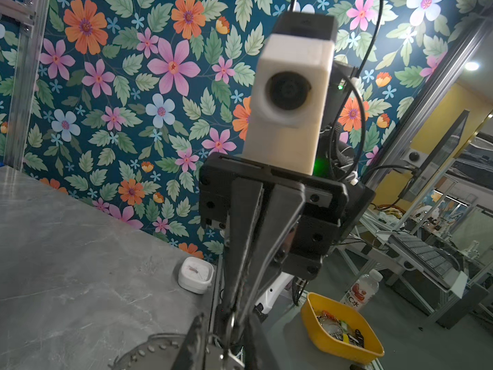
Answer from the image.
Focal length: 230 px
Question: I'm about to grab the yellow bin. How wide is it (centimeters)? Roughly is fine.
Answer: 26

